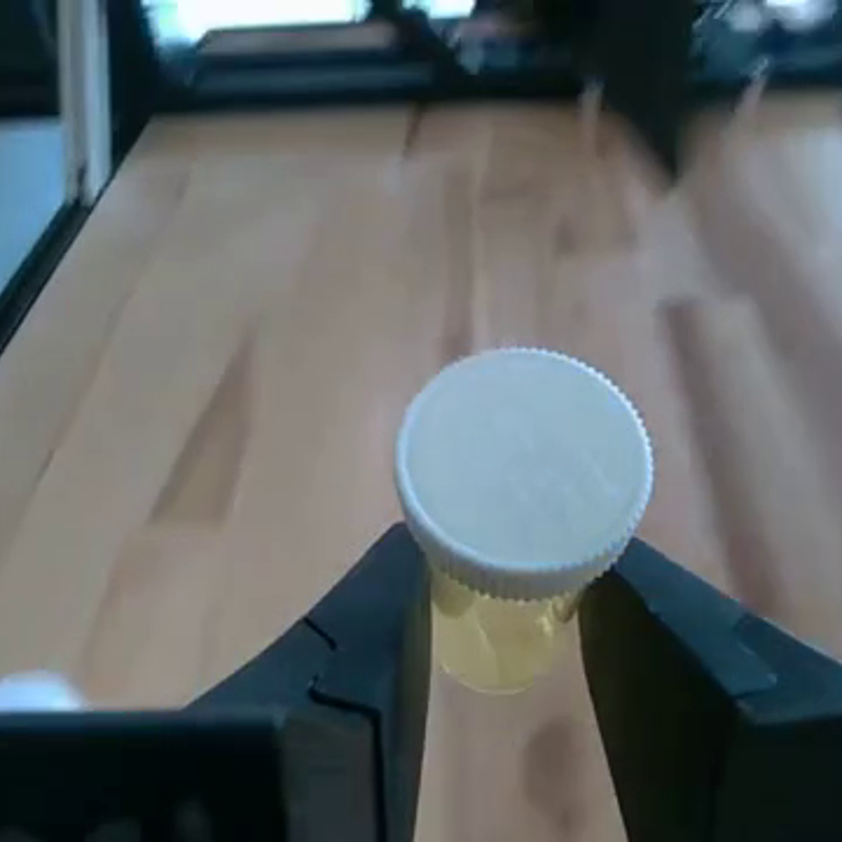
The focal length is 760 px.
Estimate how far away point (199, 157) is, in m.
0.496
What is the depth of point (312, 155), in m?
0.492
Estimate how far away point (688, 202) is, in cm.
43.2
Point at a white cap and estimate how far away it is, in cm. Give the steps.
Pixel: (522, 447)
Edge pixels: (396, 474), (651, 474)
Span in pixels = 651 - 396 = 255 px
Physical span ≈ 2.4 cm
Depth = focal length · physical span / span in pixels = 760 · 2.4 / 255 = 7.2 cm
